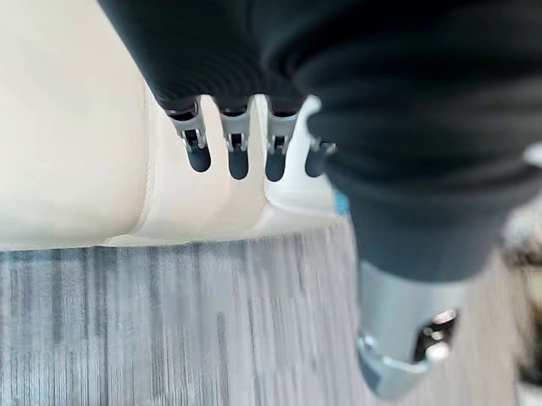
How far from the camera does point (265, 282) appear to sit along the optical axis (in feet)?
2.776

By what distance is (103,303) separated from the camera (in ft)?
1.765

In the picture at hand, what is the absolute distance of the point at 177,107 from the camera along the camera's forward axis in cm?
10.1

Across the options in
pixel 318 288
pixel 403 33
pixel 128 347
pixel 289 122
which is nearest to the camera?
pixel 403 33

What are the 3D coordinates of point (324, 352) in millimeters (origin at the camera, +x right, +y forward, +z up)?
(187, 1030, -515)

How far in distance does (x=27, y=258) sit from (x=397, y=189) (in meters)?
0.620

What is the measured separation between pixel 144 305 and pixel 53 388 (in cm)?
19.5

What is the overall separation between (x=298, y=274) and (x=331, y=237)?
25.9 centimetres

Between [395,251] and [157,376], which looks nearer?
[395,251]

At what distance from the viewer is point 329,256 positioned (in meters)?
1.102

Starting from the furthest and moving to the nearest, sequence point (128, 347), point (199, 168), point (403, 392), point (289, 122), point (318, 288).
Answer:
point (318, 288) → point (128, 347) → point (199, 168) → point (289, 122) → point (403, 392)

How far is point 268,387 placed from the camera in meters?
0.823

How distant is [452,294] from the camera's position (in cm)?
6.2

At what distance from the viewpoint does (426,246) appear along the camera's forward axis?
0.180 feet

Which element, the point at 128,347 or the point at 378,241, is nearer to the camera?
the point at 378,241

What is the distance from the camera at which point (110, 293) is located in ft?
1.798

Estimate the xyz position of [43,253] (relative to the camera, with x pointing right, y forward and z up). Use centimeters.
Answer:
(-41.9, 47.8, -6.1)

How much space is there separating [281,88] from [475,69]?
0.048 metres

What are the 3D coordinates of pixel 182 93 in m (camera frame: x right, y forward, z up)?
(-0.028, 0.080, 0.038)

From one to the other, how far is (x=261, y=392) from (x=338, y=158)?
0.911m

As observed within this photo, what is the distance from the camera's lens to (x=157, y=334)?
604 mm

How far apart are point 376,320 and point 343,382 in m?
1.240

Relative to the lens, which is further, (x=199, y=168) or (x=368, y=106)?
(x=199, y=168)
